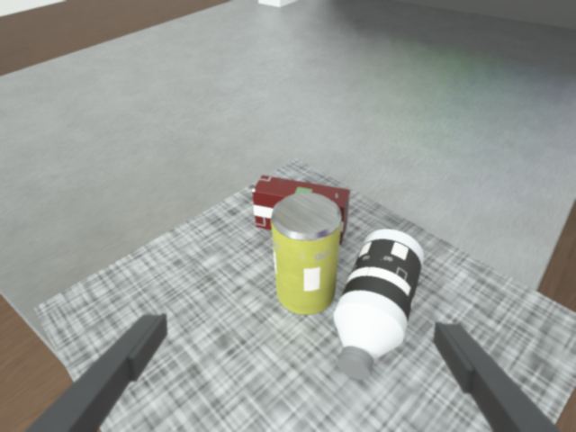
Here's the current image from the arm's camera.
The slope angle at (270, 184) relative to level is 0°.
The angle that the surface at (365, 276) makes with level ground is 25°.
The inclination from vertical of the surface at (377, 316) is 52°.
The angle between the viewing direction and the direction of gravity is 48°.
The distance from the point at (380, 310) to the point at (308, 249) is 0.084 meters.
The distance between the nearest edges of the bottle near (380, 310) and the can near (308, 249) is 0.012 meters.
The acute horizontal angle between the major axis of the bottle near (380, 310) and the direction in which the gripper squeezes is 68°.
